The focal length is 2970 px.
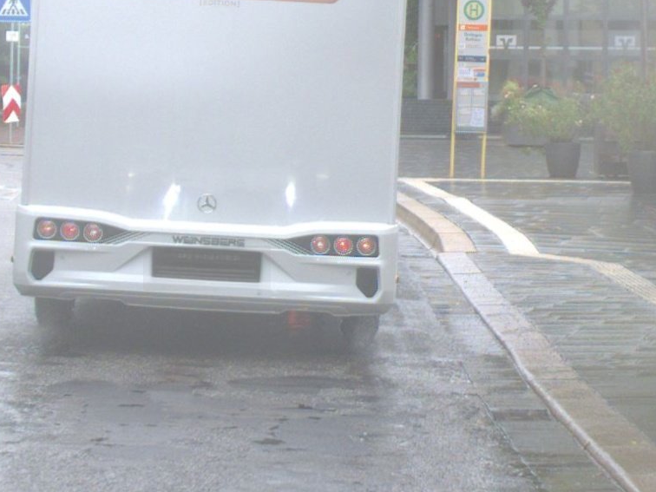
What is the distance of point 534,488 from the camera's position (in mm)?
11800

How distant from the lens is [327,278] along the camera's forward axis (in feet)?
56.0

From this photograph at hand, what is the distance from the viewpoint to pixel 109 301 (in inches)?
674

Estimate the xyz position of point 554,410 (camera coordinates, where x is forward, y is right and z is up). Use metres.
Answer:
(15.26, 1.16, -0.84)

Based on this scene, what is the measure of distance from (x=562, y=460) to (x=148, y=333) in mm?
6046

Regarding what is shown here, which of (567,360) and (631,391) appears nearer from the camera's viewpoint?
(631,391)

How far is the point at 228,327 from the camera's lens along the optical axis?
17051 millimetres

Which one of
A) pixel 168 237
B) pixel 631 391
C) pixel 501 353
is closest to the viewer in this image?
pixel 631 391

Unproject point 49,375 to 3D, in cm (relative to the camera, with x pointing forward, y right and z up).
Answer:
(1678, -157, -72)

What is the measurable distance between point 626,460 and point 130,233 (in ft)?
16.0

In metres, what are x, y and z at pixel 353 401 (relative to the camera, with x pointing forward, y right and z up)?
(15.51, 0.13, -0.80)

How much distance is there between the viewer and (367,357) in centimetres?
1738

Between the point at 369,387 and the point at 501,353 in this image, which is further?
the point at 501,353

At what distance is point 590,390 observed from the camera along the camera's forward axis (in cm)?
1602

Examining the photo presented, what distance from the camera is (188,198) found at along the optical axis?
17104 millimetres

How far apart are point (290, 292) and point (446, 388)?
1.16 metres

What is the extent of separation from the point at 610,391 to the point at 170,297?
8.75 ft

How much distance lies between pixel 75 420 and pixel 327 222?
3.66 metres

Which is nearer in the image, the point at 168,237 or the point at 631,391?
the point at 631,391

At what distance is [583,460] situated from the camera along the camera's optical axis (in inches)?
515

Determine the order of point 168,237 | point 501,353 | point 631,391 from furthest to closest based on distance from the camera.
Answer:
point 501,353
point 168,237
point 631,391

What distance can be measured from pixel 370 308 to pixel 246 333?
2.28 m

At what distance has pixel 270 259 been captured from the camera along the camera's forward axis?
671 inches
